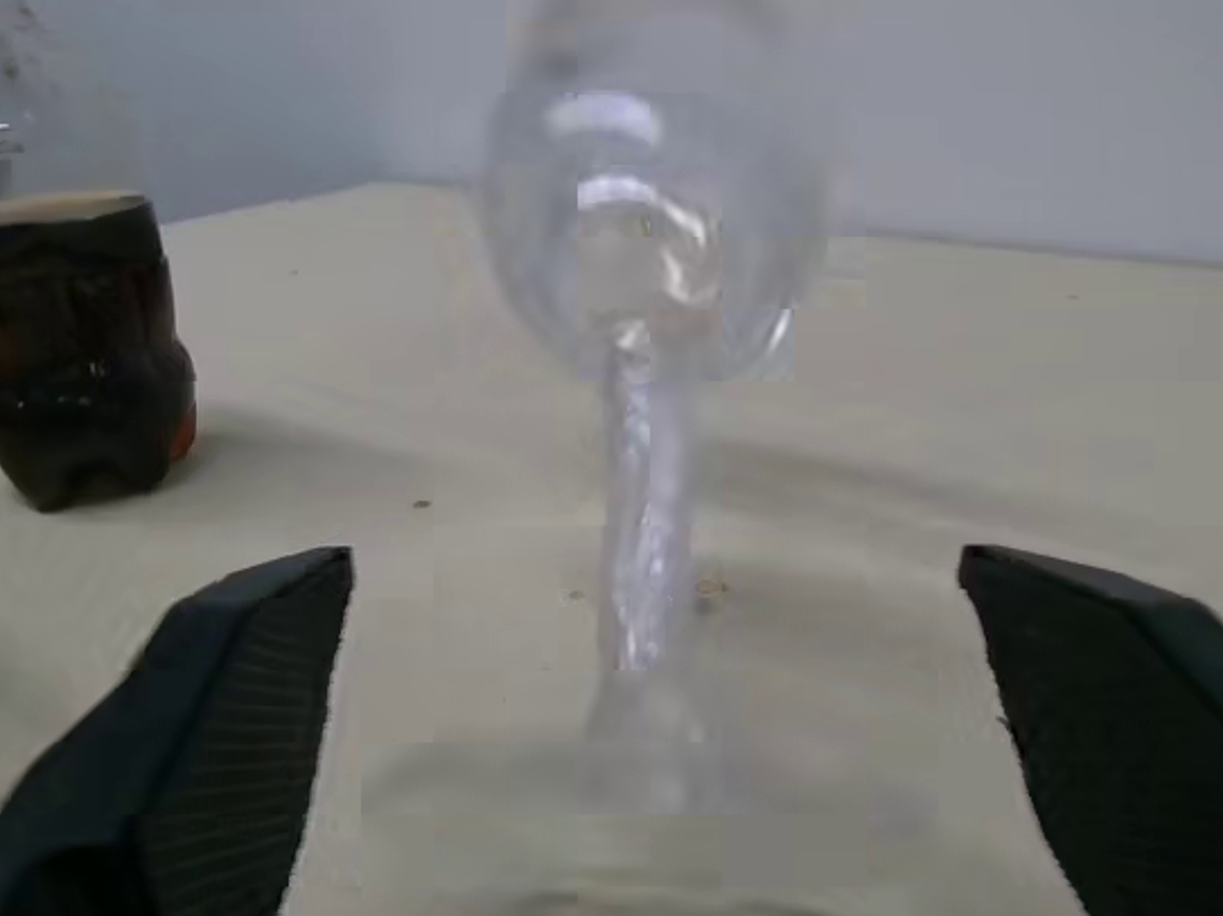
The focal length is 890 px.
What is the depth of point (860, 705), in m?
0.16
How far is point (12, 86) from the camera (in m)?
0.22
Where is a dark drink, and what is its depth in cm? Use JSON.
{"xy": [39, 296], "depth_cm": 23.2}
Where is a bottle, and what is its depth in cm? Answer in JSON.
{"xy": [19, 213], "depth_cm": 22.4}
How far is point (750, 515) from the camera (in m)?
0.23
